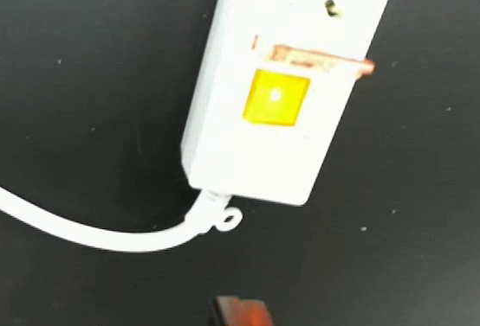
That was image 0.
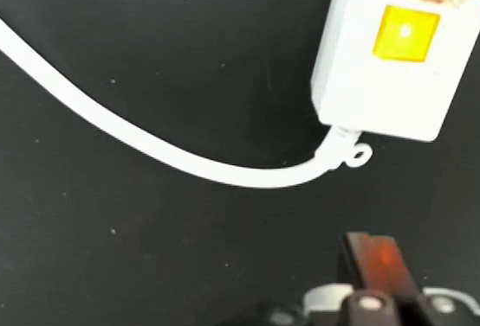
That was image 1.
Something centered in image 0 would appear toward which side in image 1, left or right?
Right.
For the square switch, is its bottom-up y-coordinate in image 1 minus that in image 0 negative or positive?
Positive.
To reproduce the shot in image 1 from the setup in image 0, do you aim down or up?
Down.
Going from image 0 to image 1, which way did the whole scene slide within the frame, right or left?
Right.
